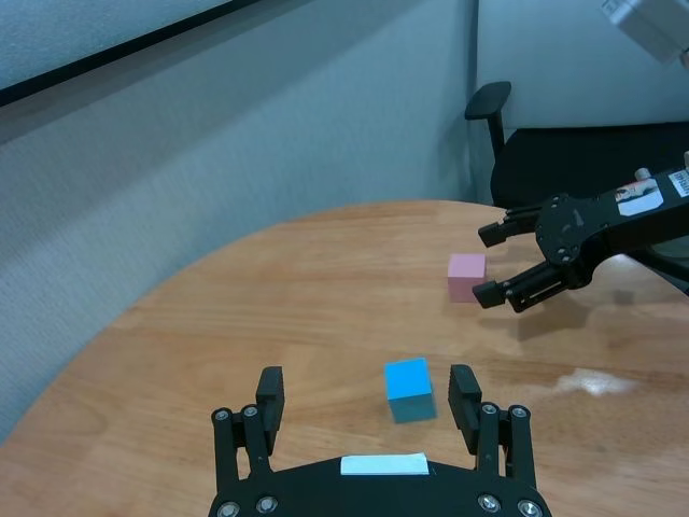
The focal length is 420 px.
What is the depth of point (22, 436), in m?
0.382
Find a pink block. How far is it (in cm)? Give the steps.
Position in the image: (467, 266)
Edge pixels: (466, 254), (466, 302)
Apparent size = 302 - 254 = 48 px
Actual size: about 4.1 cm
Depth = focal length * actual size / apparent size = 420 * 4.1 / 48 = 35.9 cm
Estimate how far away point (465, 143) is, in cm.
134.2
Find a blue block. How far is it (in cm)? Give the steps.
Position in the image: (407, 379)
Edge pixels: (405, 361), (414, 421)
Apparent size = sqrt((414 - 405)^2 + (421 - 361)^2) = 61 px
Actual size: about 4.1 cm
Depth = focal length * actual size / apparent size = 420 * 4.1 / 61 = 28.2 cm
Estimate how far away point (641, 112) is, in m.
1.117
